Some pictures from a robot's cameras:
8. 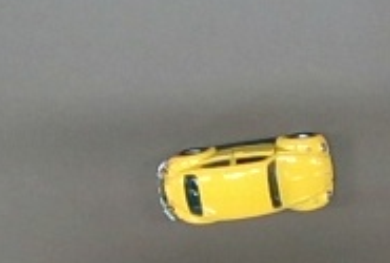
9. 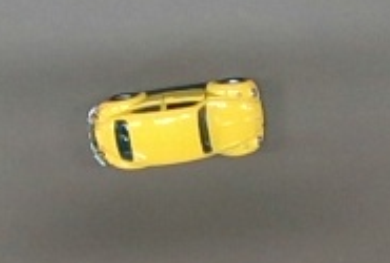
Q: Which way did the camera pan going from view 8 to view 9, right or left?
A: right
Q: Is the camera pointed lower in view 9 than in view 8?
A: yes
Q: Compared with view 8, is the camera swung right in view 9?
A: yes
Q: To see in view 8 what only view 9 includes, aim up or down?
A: down
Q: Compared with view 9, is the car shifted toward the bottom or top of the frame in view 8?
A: bottom
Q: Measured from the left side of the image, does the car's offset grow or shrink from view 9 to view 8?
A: grow
